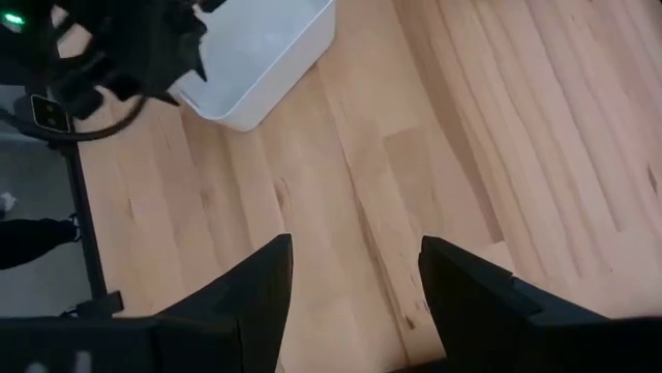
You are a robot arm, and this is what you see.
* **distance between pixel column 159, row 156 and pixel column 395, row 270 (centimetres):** 32.1
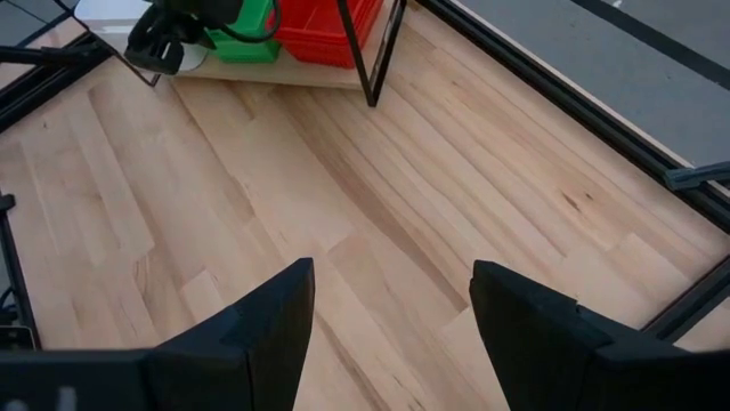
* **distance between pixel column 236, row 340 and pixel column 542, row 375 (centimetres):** 5.8
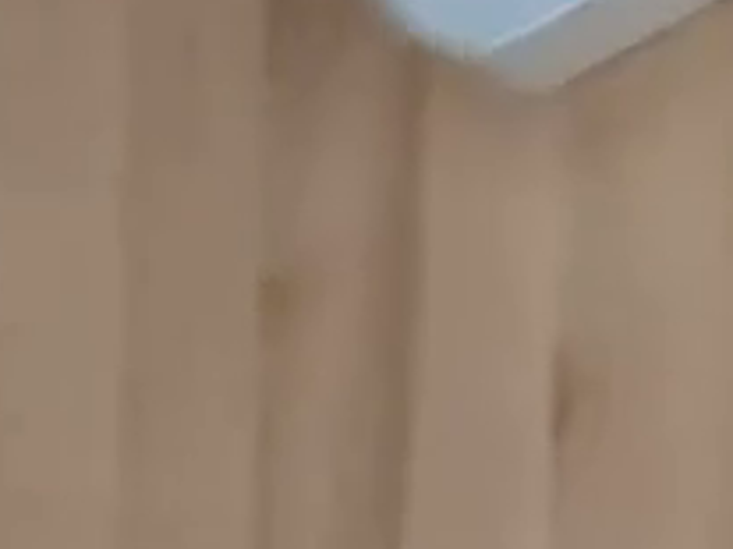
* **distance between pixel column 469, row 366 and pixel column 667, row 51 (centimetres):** 11.0
